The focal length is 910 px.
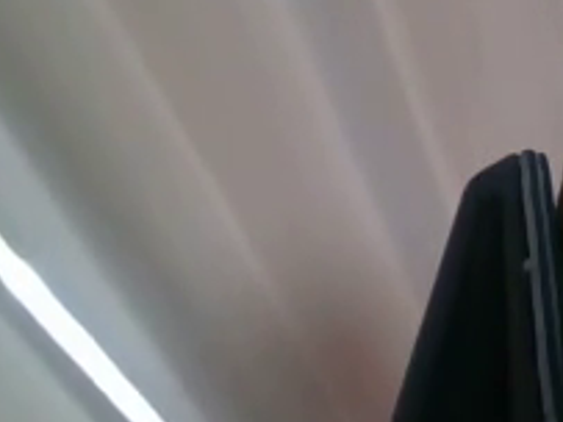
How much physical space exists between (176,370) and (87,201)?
15.0cm

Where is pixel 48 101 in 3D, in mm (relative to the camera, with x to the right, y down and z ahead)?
(-117, -57, 512)

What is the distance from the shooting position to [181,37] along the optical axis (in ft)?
1.78

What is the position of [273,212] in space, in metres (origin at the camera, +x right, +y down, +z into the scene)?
(-0.003, 0.001, 0.632)

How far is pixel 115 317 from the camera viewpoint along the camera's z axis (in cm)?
57.4

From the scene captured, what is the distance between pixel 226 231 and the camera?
64.2cm

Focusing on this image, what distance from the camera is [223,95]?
1.864 ft

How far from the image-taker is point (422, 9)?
0.60 meters

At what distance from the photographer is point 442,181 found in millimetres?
693

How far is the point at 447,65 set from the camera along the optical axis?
629 mm

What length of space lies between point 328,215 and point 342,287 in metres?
0.07

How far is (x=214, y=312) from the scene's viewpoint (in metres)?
0.65

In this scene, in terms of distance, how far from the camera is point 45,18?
51.0 centimetres

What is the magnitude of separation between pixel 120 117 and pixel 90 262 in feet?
0.28

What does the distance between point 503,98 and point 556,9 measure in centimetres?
7.7

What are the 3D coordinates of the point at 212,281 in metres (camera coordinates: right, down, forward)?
(-0.044, 0.049, 0.648)
